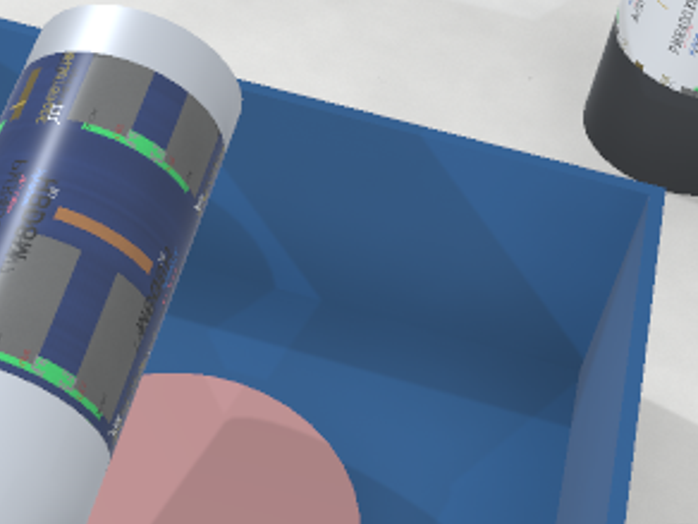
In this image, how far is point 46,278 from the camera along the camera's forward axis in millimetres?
397

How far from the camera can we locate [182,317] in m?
0.539

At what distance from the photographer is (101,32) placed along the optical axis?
43.3 centimetres

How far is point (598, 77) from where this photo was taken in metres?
0.621

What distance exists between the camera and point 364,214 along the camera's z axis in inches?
20.72
